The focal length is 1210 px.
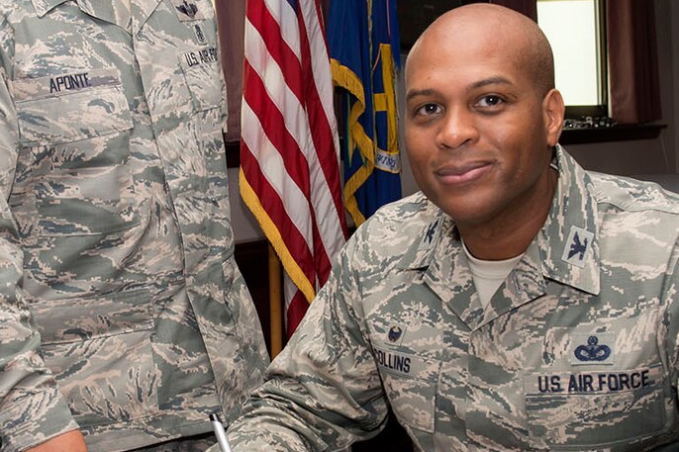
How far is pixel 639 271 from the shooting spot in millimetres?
1413

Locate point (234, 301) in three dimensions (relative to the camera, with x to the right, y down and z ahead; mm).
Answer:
(-174, 124, 1978)

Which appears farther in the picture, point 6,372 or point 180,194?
point 180,194

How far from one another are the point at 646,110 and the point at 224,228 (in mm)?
5051

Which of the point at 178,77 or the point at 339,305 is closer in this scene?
the point at 339,305

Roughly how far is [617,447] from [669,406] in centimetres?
8

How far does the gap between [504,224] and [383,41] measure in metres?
2.39

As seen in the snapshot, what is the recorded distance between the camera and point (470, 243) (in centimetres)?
154

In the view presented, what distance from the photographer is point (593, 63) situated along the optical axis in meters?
6.51

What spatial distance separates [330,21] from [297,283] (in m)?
0.90

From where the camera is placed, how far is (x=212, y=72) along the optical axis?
2030 mm

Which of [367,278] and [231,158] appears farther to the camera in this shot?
[231,158]

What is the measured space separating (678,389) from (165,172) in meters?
0.87

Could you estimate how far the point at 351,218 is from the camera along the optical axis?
3.71 meters

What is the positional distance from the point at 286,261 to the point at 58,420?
1.69 m

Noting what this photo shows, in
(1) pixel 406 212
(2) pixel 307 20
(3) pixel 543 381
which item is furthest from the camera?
(2) pixel 307 20

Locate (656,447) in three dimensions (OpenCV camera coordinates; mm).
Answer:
(384, 269, 1467)

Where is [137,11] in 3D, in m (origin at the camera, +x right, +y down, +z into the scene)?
(-0.32, -0.34, 1.93)

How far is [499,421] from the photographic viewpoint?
147cm

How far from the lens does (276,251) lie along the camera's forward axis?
10.6ft

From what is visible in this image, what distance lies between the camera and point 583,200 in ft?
4.86

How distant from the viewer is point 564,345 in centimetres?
142

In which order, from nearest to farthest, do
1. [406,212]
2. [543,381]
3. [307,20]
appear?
[543,381] → [406,212] → [307,20]
